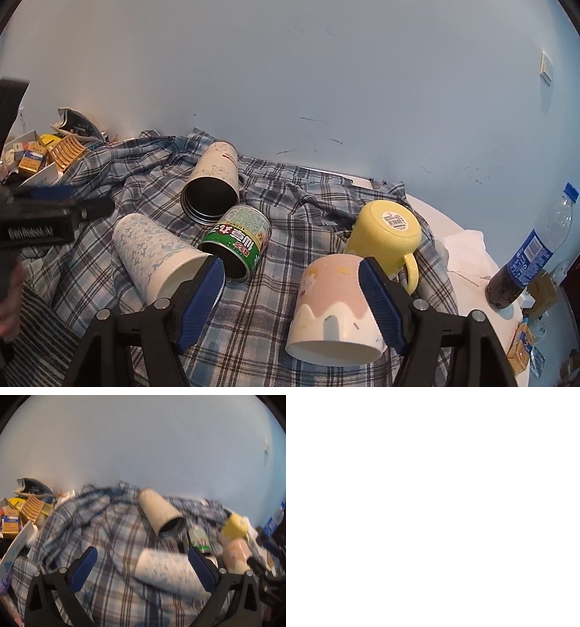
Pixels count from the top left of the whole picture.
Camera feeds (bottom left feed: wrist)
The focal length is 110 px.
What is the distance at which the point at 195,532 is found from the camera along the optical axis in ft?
0.759

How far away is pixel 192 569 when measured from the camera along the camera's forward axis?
0.453 ft

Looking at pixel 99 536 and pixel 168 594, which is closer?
pixel 168 594

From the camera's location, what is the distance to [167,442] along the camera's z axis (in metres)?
0.322

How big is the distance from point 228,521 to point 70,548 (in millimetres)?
437

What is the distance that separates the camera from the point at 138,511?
1.184 ft

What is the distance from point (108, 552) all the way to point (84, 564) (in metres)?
0.155

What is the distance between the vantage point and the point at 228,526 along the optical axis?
26.3cm

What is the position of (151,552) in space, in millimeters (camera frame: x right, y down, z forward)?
(15, 60, 172)

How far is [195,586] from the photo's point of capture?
127 mm

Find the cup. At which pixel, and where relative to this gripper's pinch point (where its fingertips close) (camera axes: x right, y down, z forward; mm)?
(166,571), offset (36, 51, 17)

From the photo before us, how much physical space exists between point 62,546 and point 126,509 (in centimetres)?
23.1

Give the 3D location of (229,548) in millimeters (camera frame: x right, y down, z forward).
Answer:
(218, 84, 203)

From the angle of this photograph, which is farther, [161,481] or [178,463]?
[161,481]

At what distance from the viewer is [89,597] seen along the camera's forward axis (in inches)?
5.74

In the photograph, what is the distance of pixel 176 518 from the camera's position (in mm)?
284

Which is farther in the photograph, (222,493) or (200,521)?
(222,493)

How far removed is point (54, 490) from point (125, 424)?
409 millimetres
